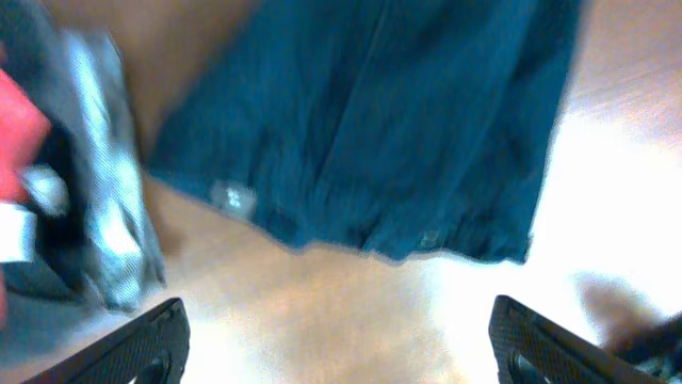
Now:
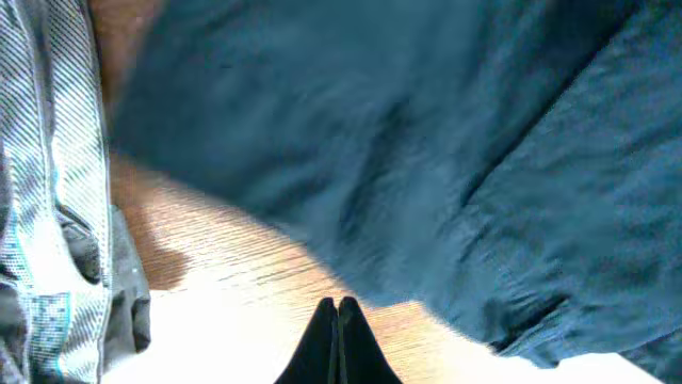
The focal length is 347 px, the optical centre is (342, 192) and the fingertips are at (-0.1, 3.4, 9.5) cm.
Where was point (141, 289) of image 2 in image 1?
[158, 253]
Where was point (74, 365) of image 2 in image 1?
[125, 293]
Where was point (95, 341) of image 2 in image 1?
[135, 278]
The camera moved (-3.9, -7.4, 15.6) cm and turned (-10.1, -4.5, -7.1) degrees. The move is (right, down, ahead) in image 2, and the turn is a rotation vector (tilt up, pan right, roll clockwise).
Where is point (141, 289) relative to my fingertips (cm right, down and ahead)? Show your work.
Same point in image 1: (158, 253)
Lens distortion: small
With the camera's turn undone = (158, 253) rotated by (10.1, 4.5, 7.1) degrees = (191, 170)
Shift in y = 170 - 289 = -119 px
Pixels from centre = 170 - 192 = -22 px
Depth = (focal length * move down - pixels from centre * move ahead) / shift = (347 * (-7.4) - (-22) * 15.6) / (-119) = (-2567.8 - (-343.2)) / (-119) = -2224.6 / (-119) = 18.7 cm
Right of the camera ≈ -11.0 cm
Down from the camera ≈ 5.3 cm
Offset = (right, down, depth) - fingertips = (-11.0, 5.3, 18.7) - (-0.1, 3.4, 9.5) = (-10.9, 1.9, 9.2) cm
Would the fingertips close on that exact spot? no
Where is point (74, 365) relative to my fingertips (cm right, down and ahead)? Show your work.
Same point in image 1: (125, 293)
Lens distortion: small
With the camera's turn undone = (125, 293) rotated by (10.1, 4.5, 7.1) degrees = (160, 203)
Shift in y = 203 - 365 = -162 px
Pixels from centre = 203 - 192 = 11 px
Depth = (focal length * move down - pixels from centre * move ahead) / shift = (347 * (-7.4) - 11 * 15.6) / (-162) = (-2567.8 - 171.6) / (-162) = -2739.4 / (-162) = 16.9 cm
Right of the camera ≈ -13.3 cm
Down from the camera ≈ 8.5 cm
Offset = (right, down, depth) - fingertips = (-13.3, 8.5, 16.9) - (-0.1, 3.4, 9.5) = (-13.2, 5.1, 7.4) cm
Would the fingertips close on that exact spot? no
